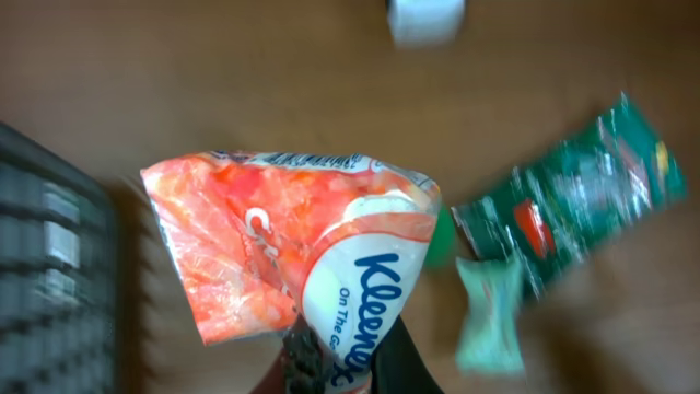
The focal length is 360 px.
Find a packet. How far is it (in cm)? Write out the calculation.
Position in the image: (487, 356)
Edges: (490, 261), (490, 373)
Size in pixels = 373 - 261 = 112 px
Real size ≈ 12.3 cm
Distance from the camera = focal length * real size / size in pixels = 360 * 12.3 / 112 = 39.5 cm
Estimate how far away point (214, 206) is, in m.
0.09
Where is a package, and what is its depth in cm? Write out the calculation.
Position in the image: (570, 197)
Edges: (543, 158), (599, 243)
Size in pixels = sqrt((599 - 543)^2 + (243 - 158)^2) = 102 px
Real size ≈ 12.7 cm
Distance from the camera = focal length * real size / size in pixels = 360 * 12.7 / 102 = 44.8 cm
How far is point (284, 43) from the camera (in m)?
0.46
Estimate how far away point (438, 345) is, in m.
0.41
